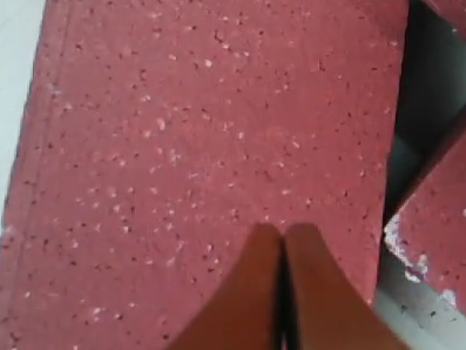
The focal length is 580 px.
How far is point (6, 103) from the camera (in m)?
0.240
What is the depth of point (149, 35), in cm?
19.0
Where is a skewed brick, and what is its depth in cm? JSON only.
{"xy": [208, 95], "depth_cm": 18.7}
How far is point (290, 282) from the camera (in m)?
0.093
